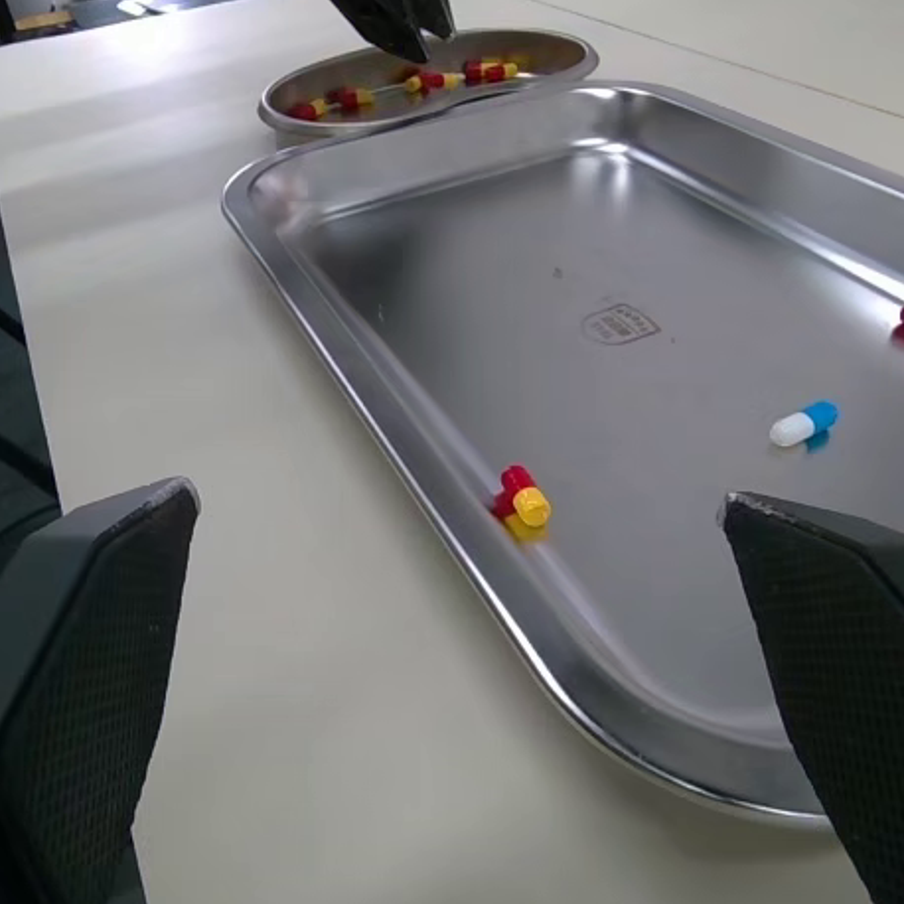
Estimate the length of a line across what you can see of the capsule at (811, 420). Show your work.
Physical size ≈ 1.9 cm
Opposite edges: (773, 439), (835, 409)
Size in pixels = √((835 − 773)² + (439 − 409)²) = 69 px
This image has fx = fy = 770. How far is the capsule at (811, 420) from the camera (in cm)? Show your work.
Distance = focal length × physical size / size in pixels = 770 × 1.9 / 69 = 21.2 cm
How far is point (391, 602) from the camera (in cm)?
18.1
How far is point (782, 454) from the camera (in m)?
0.203
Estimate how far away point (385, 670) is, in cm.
16.8
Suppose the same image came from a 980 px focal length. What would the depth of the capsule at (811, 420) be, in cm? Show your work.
Distance = focal length × physical size / size in pixels = 980 × 1.9 / 69 = 27.0 cm
